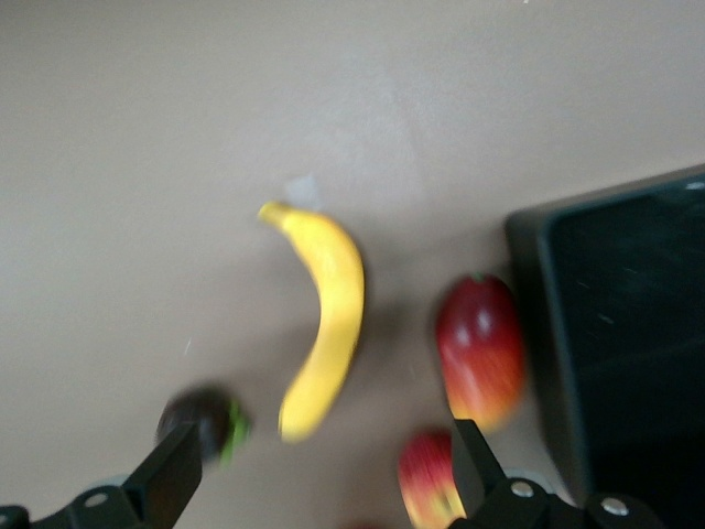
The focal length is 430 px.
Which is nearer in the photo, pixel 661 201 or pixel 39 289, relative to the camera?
pixel 661 201

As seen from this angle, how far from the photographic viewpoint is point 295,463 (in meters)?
0.385

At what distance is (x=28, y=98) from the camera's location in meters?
0.328

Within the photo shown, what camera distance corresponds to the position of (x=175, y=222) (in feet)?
1.130

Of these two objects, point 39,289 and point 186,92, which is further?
point 39,289

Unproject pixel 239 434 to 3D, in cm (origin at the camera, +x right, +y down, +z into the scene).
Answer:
(-9.7, 13.8, 35.5)

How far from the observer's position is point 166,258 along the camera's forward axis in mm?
351

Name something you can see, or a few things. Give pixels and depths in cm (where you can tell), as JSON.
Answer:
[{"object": "dark mangosteen", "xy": [204, 423]}, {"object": "banana", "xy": [325, 320], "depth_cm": 32.1}]

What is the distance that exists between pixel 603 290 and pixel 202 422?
0.335 metres

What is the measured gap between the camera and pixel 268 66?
0.319 meters

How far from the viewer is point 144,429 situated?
38.2cm

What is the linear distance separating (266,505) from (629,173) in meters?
0.422

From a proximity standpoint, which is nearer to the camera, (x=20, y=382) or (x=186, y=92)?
(x=186, y=92)

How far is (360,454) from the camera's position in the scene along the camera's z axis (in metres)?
0.381

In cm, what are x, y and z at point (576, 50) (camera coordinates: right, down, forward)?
(16.2, -16.1, 31.1)

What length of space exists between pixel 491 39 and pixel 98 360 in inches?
16.28

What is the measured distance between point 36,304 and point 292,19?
1.035 ft

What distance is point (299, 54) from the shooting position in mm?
317
